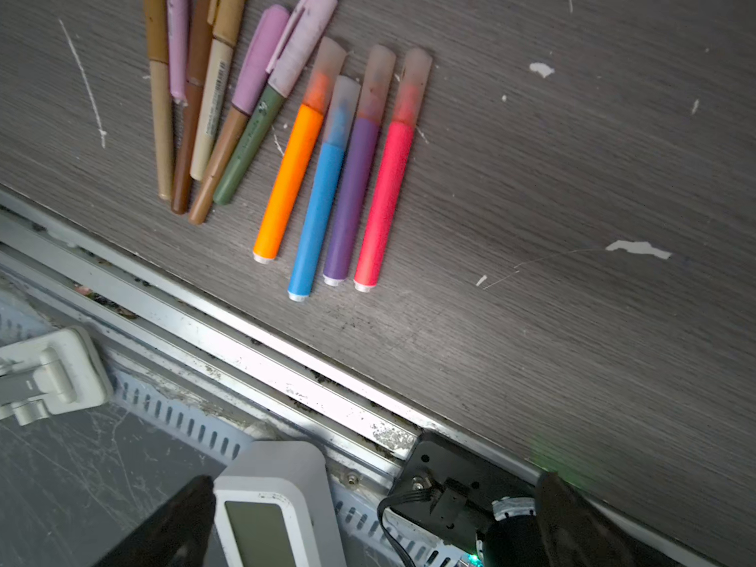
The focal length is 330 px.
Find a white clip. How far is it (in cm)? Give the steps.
Pixel: (41, 375)
Opposite edges: (29, 338), (52, 414)
Size in pixels = √((52 − 29)² + (414 − 338)²) = 79 px
Actual size ≈ 6.6 cm
Distance from the camera = focal length × actual size ÷ size in pixels = 330 × 6.6 ÷ 79 = 27.6 cm
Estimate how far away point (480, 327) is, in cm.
22.4
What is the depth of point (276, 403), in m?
0.267
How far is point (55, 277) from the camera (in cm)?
28.1
